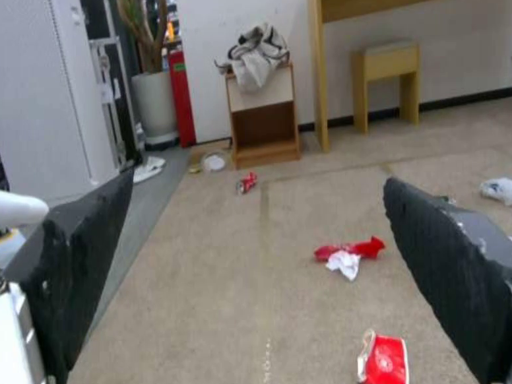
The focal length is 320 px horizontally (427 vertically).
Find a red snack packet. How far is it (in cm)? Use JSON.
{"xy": [384, 364], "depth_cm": 70.2}
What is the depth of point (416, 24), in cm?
216.5
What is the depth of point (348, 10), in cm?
206.4
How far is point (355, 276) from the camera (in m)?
1.003
